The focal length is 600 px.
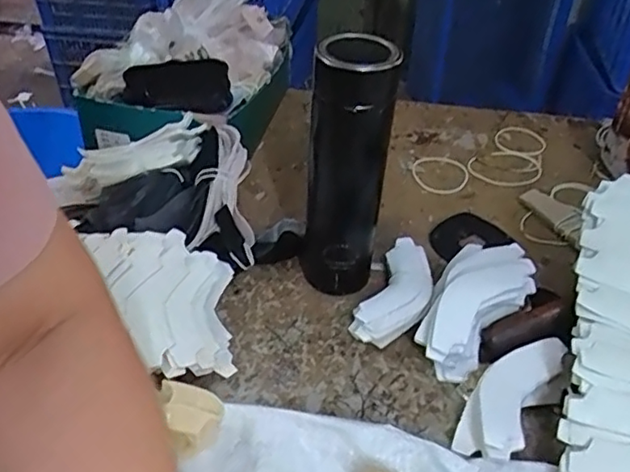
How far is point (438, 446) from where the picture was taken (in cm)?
42.9

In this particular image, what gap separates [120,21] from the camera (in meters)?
1.953

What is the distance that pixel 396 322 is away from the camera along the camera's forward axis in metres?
0.504

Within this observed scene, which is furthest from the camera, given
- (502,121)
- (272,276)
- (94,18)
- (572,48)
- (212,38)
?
(94,18)

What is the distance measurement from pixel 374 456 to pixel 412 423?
1.99 inches

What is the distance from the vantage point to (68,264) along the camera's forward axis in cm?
26.2

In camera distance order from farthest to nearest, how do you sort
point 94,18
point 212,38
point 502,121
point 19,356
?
point 94,18 → point 502,121 → point 212,38 → point 19,356

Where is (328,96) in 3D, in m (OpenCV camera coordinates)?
(0.010, -0.103, 0.446)

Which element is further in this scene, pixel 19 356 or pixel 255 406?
pixel 255 406

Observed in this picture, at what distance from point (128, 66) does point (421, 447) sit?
0.476 m

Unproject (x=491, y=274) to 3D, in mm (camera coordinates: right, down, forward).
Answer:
(155, 34, 532)

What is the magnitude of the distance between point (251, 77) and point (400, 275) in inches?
11.50

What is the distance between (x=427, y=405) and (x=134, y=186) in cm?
33.2

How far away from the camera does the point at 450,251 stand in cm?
61.0

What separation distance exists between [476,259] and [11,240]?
42.3cm

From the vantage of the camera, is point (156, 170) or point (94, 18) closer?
point (156, 170)

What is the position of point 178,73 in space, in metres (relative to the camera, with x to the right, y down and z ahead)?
(-0.140, -0.166, 0.619)

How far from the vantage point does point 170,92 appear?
24.46 inches

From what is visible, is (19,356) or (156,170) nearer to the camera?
(19,356)

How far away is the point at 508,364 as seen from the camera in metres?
0.474

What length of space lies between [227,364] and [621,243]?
33.0 centimetres

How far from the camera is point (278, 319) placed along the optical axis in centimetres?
53.3

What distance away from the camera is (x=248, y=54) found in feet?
2.260
